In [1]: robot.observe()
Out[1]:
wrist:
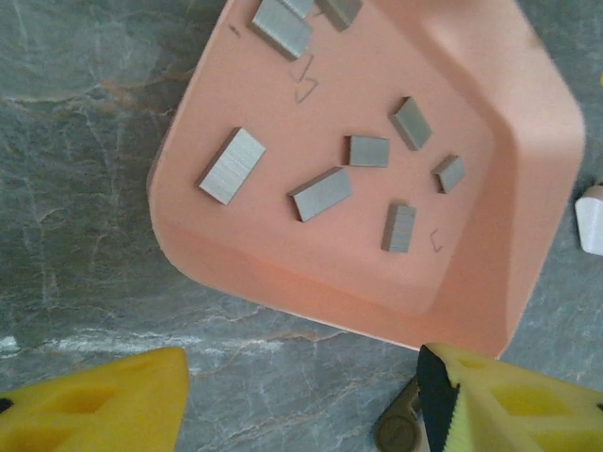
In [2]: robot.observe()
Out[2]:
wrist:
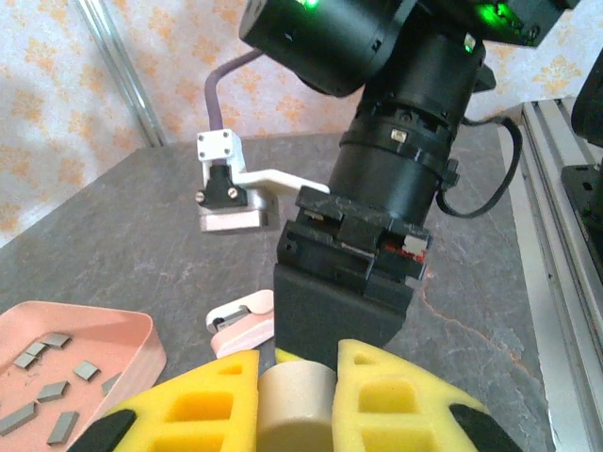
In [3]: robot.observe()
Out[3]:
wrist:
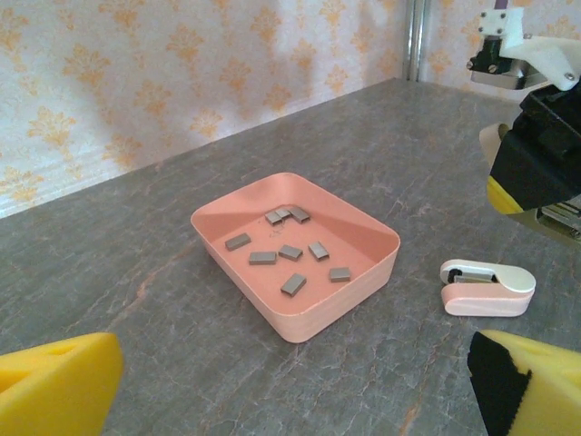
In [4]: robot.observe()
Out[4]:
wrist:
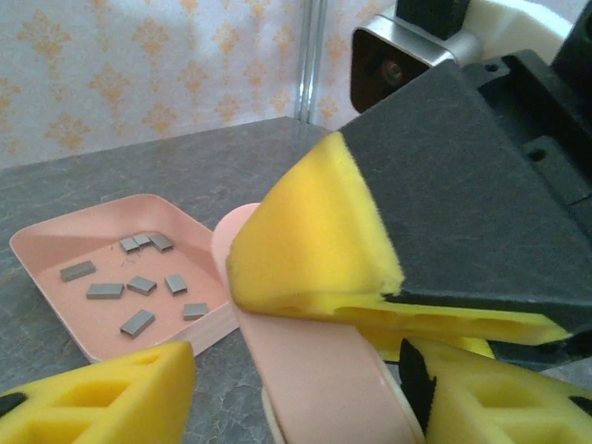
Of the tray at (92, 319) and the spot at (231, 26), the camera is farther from the spot at (231, 26).
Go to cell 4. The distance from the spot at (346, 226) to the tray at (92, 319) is 0.28 metres.
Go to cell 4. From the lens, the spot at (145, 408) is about 0.07 metres away.
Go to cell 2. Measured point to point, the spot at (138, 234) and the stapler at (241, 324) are 0.28 metres apart.
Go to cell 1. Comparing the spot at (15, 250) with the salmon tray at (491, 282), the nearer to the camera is the spot at (15, 250).
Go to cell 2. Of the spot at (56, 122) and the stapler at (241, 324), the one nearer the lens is the stapler at (241, 324).
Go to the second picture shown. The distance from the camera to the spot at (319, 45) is 0.16 metres.
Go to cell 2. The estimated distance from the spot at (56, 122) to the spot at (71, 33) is 0.17 metres.
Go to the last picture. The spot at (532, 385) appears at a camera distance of 0.07 metres.
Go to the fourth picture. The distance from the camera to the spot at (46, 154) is 0.52 metres.
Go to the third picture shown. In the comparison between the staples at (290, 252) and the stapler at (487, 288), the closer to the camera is the stapler.
